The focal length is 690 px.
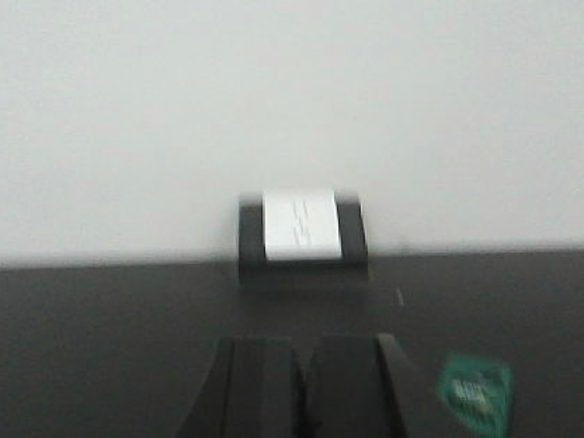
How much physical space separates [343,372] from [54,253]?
805 millimetres

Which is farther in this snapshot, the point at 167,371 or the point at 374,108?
the point at 374,108

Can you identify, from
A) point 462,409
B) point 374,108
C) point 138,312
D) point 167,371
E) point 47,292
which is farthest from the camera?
point 374,108

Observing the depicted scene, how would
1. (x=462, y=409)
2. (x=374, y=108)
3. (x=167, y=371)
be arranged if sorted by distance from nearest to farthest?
(x=462, y=409) → (x=167, y=371) → (x=374, y=108)

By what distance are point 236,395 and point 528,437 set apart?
42.2cm

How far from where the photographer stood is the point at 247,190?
0.84 metres

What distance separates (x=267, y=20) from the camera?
0.79 m

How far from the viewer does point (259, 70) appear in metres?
0.80

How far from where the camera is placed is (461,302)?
0.69 m

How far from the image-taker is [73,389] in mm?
549

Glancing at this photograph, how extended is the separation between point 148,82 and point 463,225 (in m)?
0.42

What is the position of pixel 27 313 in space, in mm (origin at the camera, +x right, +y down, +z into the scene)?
(-262, 94, 696)

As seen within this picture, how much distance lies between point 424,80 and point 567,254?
26.5 cm

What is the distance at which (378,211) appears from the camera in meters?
0.85

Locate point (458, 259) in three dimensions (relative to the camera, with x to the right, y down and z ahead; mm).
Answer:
(195, 47, 812)

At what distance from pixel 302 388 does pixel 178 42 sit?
73.8 centimetres

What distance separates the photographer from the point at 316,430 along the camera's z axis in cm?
9.3

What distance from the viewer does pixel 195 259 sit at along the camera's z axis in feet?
2.75

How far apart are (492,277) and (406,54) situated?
274 millimetres

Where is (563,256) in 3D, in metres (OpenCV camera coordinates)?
(0.317, 0.043, 0.812)

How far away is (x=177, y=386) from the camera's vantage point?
0.55 meters

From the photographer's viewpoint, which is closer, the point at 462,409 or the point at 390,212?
the point at 462,409

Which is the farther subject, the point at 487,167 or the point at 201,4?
the point at 487,167
